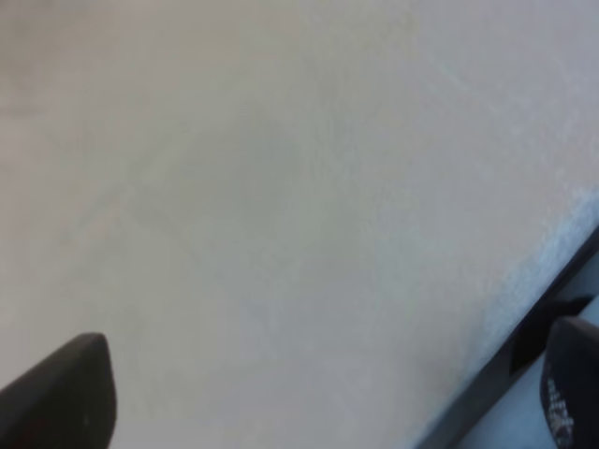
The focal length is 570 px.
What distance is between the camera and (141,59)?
1.224ft

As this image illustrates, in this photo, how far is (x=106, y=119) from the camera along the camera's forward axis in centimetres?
36.3

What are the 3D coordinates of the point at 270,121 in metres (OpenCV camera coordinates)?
(-0.018, -0.062, 0.354)

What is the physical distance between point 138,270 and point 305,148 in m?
0.123

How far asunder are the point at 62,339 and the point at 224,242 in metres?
0.105

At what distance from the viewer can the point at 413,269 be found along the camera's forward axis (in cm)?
32.1

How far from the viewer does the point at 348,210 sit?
33.3cm

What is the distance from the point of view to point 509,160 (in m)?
0.335

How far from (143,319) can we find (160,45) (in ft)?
0.585

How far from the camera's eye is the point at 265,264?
32.7 centimetres

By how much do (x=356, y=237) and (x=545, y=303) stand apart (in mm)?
108

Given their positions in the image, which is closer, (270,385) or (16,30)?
(270,385)

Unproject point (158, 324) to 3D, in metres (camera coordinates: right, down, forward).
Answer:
(-0.079, 0.058, 0.322)

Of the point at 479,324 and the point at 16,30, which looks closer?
the point at 479,324

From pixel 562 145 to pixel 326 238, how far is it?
0.486 ft

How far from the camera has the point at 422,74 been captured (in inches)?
13.99

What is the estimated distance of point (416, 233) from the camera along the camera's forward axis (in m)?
0.327

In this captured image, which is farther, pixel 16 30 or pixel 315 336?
pixel 16 30

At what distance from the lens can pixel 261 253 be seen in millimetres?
329

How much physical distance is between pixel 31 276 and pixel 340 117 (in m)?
0.207

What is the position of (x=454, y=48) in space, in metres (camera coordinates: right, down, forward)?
(0.097, -0.108, 0.359)
